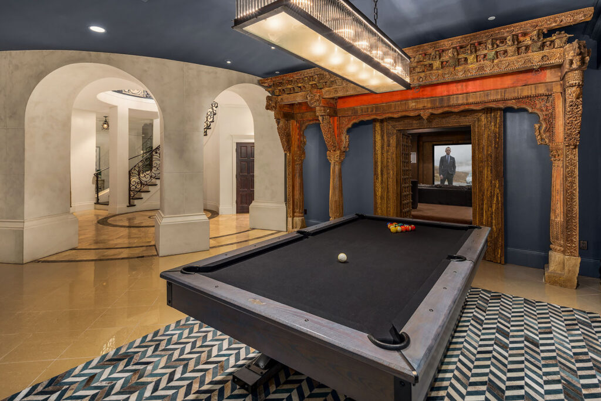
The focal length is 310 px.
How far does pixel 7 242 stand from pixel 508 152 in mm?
7467

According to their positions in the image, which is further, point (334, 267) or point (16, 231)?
point (16, 231)

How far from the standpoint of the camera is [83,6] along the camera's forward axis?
3.21 metres

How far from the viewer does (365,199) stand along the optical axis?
6.03m

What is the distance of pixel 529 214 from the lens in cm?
438

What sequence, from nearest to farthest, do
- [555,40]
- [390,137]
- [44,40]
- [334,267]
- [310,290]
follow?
1. [310,290]
2. [334,267]
3. [555,40]
4. [44,40]
5. [390,137]

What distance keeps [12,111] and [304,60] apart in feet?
16.0

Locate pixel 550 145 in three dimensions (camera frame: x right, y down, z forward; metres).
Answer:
(3.06, -0.68, 3.75)

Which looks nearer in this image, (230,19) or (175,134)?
(230,19)

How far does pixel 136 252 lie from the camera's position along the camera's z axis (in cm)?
508

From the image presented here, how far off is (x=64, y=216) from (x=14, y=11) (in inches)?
124

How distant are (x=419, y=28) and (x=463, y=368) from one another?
3.58 meters

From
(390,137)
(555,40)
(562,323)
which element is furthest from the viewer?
(390,137)

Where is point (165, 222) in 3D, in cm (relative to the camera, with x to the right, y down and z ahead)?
(-216, 36, 488)

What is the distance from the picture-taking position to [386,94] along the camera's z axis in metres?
4.82

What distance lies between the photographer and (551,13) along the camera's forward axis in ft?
10.8

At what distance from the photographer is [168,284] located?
175 cm

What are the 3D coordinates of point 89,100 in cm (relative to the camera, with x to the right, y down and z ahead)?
(-584, -278, 848)

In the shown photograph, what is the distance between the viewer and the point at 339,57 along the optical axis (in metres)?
2.28

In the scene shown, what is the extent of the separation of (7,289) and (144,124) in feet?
38.3

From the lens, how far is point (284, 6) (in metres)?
1.53

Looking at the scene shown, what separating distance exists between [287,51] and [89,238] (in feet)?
19.7

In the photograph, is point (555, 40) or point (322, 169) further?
point (322, 169)
